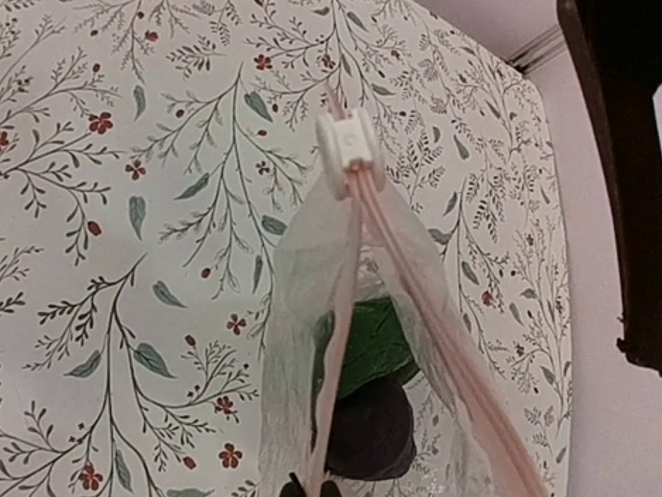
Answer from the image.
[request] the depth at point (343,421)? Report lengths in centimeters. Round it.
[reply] 25 centimeters
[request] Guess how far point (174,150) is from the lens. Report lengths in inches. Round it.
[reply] 14 inches
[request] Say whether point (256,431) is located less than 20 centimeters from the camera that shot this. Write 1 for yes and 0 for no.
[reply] 0
